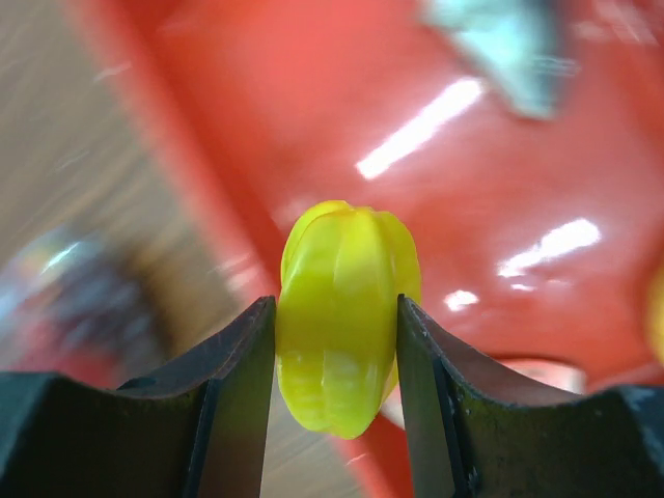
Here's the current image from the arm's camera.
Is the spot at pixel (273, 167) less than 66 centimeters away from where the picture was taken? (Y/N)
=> Y
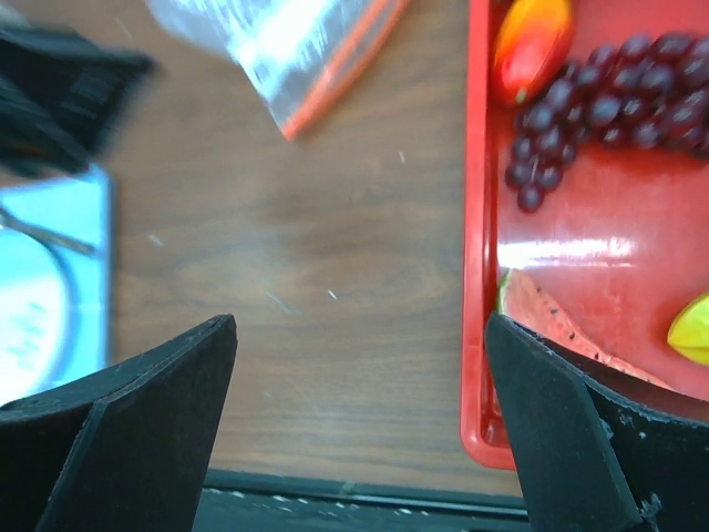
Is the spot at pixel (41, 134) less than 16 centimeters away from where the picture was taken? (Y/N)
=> N
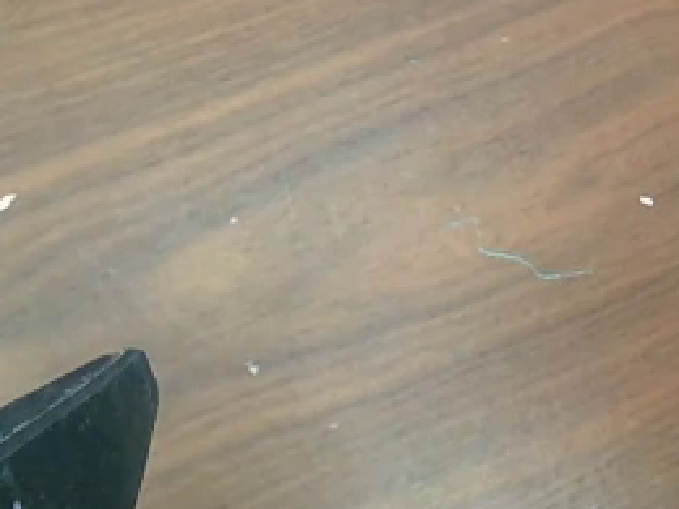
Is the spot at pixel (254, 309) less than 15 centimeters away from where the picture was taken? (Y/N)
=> N
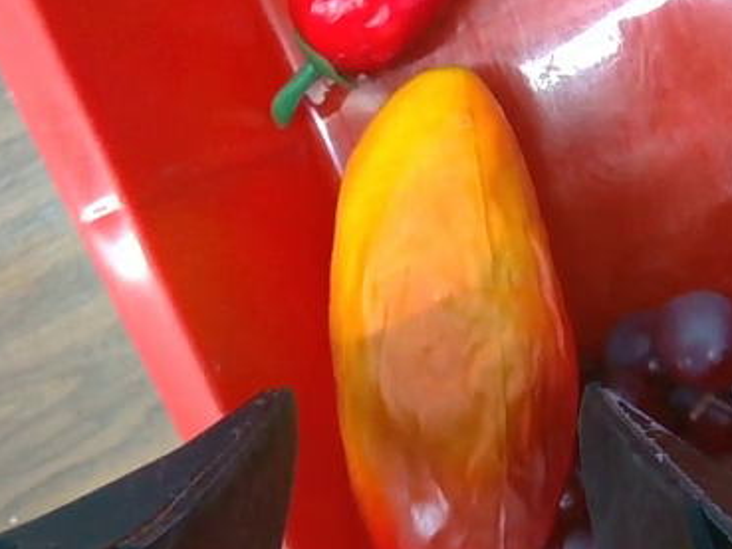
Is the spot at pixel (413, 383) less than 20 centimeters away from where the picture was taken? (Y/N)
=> Y
